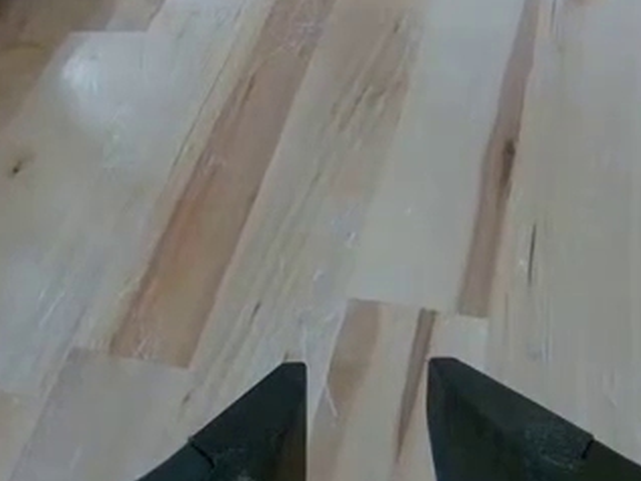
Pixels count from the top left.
Report the depth value at pixel x=278, y=138. Use millimetres.

Around 256 millimetres

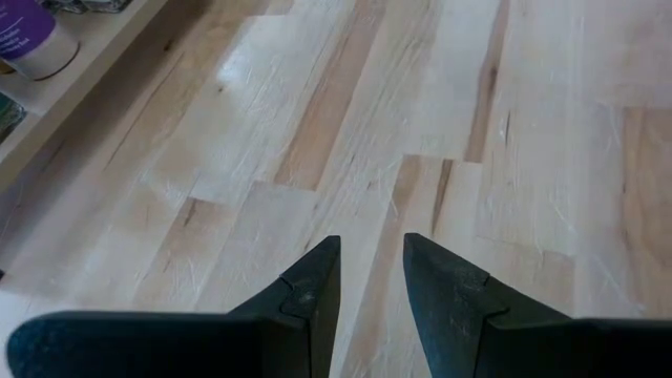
Report the depth value at pixel x=56, y=117. Use millimetres.

Around 245 millimetres

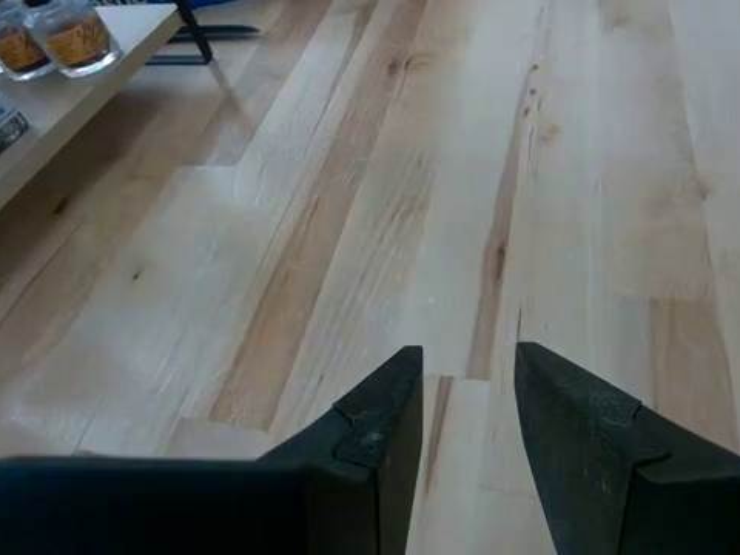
Report the depth value at pixel x=11, y=191. Use millimetres.

Around 308 millimetres

